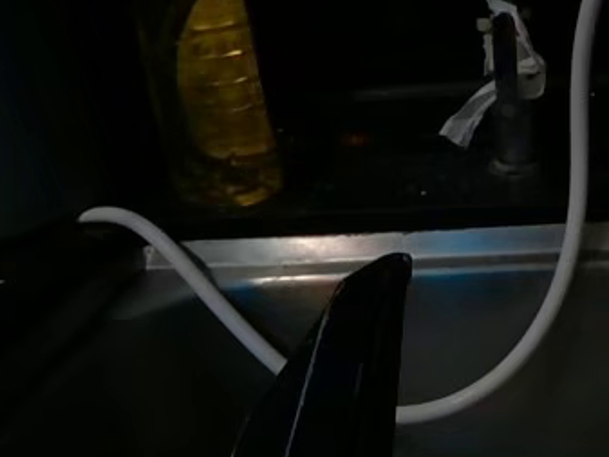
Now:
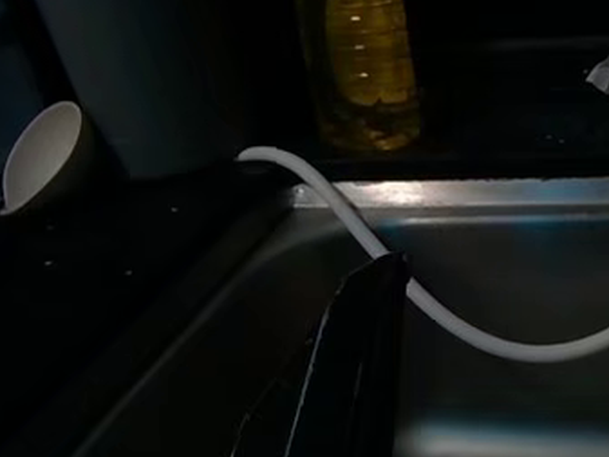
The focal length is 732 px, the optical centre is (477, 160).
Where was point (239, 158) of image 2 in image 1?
[79, 219]
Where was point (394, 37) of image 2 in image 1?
[248, 88]
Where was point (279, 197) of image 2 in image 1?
[128, 259]
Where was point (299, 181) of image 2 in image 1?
[145, 242]
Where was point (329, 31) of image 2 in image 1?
[181, 84]
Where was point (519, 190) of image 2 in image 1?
[380, 245]
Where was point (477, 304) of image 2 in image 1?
hidden
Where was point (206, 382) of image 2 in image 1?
out of view
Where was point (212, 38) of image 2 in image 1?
[48, 94]
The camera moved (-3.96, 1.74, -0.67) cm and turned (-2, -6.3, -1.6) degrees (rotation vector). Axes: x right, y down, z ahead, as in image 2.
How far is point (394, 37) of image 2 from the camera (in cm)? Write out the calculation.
Same point in image 1: (248, 88)
Lens distortion: small
Corrected for the turn = (248, 88) rotated by (2, 6.3, 1.6) degrees = (335, 59)
Parallax in x = 335 - 394 = -59 px
Pixels from centre = 335 - 477 = -142 px
Depth = (focal length × move right - pixels from centre × move ahead) / parallax = (732 × (-3.96) - (-142) × (-0.67)) / (-59) = (-2898.72 - 95.14) / (-59) = -2993.86 / (-59) = 50.7 cm
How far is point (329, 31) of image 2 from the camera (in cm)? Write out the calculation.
Same point in image 1: (181, 84)
Lens distortion: small
Corrected for the turn = (181, 84) rotated by (2, 6.3, 1.6) degrees = (272, 54)
Parallax in x = 272 - 329 = -57 px
Pixels from centre = 272 - 477 = -205 px
Depth = (focal length × move right - pixels from centre × move ahead) / parallax = (732 × (-3.96) - (-205) × (-0.67)) / (-57) = (-2898.72 - 137.35) / (-57) = -3036.07 / (-57) = 53.3 cm
